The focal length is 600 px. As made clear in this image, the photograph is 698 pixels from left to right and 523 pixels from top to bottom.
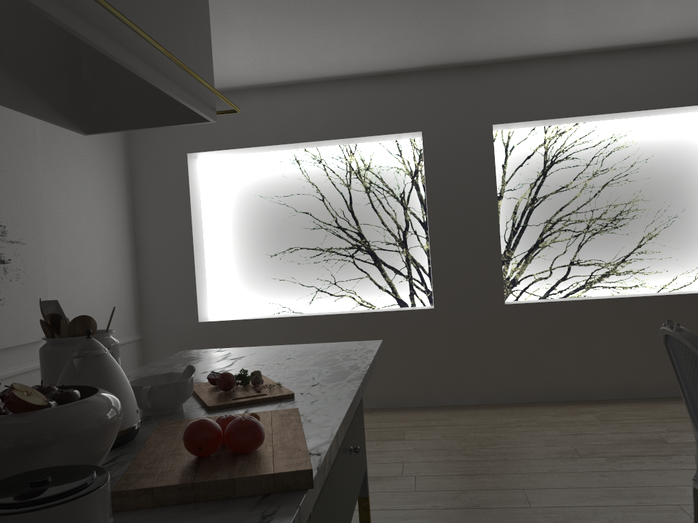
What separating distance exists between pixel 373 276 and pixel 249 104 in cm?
160

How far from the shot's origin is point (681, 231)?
14.6ft

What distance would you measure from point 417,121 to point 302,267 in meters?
1.45

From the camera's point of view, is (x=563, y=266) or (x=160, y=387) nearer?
(x=160, y=387)

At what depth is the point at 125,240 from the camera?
440cm

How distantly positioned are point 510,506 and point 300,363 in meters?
1.16

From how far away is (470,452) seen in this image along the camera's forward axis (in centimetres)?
322

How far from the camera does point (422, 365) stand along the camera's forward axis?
430cm

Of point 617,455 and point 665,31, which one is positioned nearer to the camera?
point 617,455

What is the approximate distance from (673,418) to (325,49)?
120 inches

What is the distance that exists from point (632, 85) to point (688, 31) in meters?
0.44

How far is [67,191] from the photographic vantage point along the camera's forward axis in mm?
3730

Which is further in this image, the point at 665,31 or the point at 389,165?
the point at 389,165

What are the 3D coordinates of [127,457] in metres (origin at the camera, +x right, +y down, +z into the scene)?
(-0.41, 0.37, 1.12)

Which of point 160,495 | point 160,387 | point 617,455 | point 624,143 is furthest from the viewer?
point 624,143

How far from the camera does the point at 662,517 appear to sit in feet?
7.57

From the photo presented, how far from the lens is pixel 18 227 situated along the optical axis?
10.5 ft

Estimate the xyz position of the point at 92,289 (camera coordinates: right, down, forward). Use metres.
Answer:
(-1.67, 0.18, 3.93)

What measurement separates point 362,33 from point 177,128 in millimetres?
1722

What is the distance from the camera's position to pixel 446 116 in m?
4.26

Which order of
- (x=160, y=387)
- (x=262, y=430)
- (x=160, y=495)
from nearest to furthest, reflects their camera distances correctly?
1. (x=160, y=495)
2. (x=262, y=430)
3. (x=160, y=387)

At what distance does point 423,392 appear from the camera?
4.30 m

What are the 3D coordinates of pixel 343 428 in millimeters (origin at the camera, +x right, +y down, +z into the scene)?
(-12, 355, 1286)
